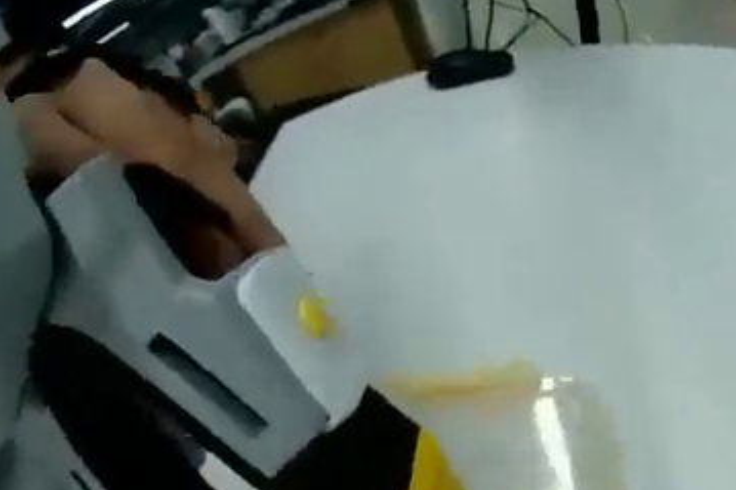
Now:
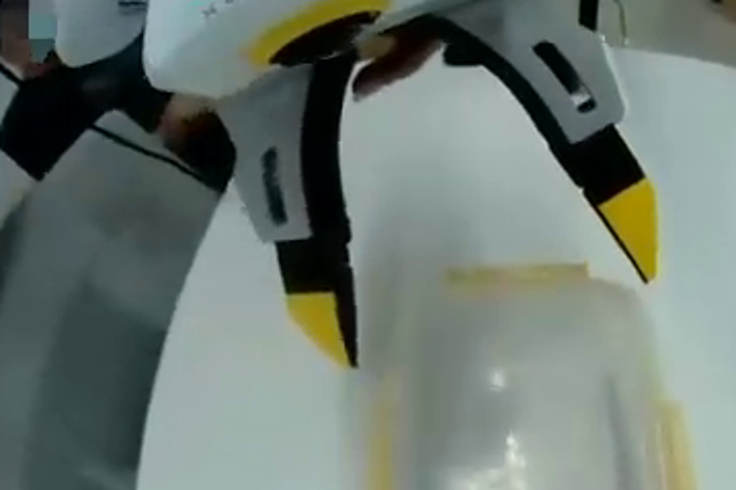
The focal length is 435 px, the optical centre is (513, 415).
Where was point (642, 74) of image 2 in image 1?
[645, 72]
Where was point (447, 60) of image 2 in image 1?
[433, 84]
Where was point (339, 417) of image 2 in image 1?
out of view
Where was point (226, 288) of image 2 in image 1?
hidden
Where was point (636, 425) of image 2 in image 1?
out of view
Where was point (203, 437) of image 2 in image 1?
out of view
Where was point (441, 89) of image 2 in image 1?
[425, 117]
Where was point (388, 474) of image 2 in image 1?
out of view
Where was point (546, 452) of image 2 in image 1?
out of view
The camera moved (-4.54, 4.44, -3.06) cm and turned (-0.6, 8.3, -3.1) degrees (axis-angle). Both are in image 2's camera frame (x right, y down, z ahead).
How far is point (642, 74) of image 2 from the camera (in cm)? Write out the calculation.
In image 1: (645, 72)
Lens distortion: too large to triangulate
Depth by eye ≈ 39.5 cm
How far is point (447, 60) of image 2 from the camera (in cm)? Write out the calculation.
In image 1: (433, 84)
Lens distortion: too large to triangulate
Depth by eye ≈ 38.9 cm
